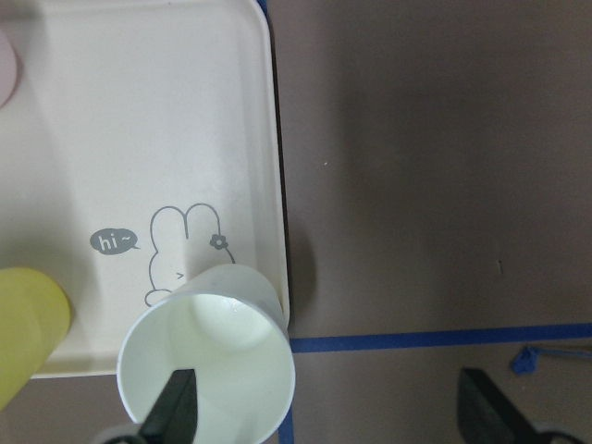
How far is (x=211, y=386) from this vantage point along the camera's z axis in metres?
0.23

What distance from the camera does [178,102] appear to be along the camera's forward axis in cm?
24.5

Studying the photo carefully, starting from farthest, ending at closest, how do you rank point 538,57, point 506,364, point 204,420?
point 506,364 > point 538,57 > point 204,420

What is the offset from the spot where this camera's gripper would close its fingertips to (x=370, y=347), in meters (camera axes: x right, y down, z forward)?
(0.033, 0.021, 0.113)

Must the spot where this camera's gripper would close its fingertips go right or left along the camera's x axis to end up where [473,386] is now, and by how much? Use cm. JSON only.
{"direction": "right", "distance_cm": 4.2}

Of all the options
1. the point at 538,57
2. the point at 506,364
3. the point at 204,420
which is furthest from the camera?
the point at 506,364

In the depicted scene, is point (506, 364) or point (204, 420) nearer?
point (204, 420)

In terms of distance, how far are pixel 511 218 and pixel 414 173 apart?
2.57 inches

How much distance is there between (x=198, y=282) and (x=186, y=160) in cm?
7.9

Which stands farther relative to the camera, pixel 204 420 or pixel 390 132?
pixel 390 132

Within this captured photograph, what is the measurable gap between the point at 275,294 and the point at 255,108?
0.356 ft

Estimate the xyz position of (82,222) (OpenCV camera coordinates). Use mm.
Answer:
(-129, -1, 257)

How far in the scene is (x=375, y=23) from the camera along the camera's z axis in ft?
0.79

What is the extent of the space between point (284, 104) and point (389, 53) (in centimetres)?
6.6

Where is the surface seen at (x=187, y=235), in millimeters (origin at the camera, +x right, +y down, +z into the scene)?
(-67, 7, 259)

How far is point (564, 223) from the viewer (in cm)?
25.9

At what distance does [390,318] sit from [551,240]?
0.11 meters

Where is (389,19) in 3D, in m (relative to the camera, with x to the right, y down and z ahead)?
(0.051, -0.114, 0.239)

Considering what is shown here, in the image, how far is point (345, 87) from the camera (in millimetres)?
245

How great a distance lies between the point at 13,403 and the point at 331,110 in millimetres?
279

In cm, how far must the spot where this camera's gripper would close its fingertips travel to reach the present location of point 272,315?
4.1

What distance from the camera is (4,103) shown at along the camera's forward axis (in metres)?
0.24

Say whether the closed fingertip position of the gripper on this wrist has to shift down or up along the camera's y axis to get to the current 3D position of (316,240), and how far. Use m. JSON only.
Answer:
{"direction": "up", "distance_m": 0.047}

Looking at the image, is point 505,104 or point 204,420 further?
point 505,104

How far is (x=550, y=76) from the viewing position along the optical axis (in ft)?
0.80

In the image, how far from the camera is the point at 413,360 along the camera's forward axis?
0.901 feet

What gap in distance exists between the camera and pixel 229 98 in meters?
0.24
